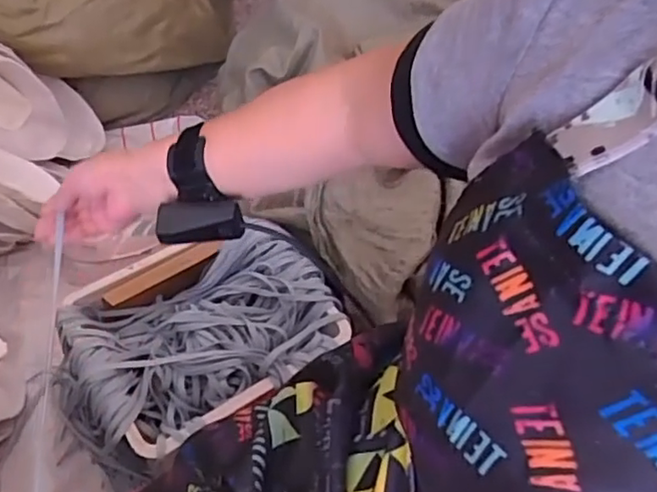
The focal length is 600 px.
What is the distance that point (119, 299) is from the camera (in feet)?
2.427

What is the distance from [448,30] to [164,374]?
20.87 inches

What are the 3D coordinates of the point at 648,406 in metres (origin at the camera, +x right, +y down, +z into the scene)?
(0.082, 0.042, 0.192)

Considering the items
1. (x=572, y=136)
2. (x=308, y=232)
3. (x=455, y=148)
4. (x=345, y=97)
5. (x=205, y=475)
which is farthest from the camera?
(x=308, y=232)

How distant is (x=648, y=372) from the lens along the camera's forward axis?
0.644ft

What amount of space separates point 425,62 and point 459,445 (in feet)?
0.669

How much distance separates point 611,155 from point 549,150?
18 mm

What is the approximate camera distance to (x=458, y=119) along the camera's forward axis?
0.315 metres

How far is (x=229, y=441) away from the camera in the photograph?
16.15 inches

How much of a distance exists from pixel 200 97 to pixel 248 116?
0.866 meters

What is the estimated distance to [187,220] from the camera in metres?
0.476

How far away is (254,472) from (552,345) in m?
0.214

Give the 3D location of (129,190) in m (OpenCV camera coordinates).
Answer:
(-0.181, -0.050, 0.519)

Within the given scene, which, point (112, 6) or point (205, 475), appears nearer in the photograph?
point (205, 475)

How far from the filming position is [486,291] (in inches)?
9.08

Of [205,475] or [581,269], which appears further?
[205,475]

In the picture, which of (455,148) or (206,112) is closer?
(455,148)

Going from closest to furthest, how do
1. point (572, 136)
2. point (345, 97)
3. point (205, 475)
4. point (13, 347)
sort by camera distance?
point (572, 136) → point (205, 475) → point (345, 97) → point (13, 347)

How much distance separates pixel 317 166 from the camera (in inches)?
18.73

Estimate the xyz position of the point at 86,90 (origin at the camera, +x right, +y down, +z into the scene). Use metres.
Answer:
(-0.452, -0.292, 1.045)

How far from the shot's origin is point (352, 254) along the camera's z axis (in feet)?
2.702

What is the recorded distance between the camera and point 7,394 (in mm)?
742

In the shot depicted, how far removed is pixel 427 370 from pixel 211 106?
114.9 centimetres
